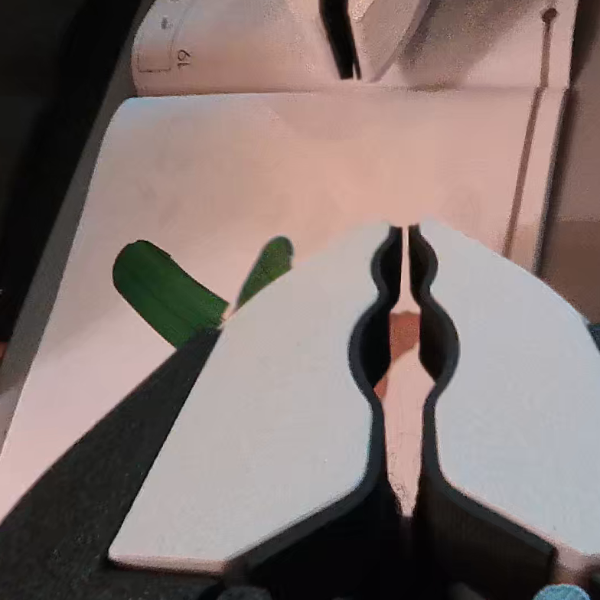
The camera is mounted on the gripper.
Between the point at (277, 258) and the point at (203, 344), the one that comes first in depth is the point at (203, 344).
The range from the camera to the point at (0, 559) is 2.8 in.
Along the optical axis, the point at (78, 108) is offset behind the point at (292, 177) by 2.3 in.
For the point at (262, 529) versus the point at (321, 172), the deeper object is the point at (321, 172).
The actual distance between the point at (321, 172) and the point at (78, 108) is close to 4.8 in.
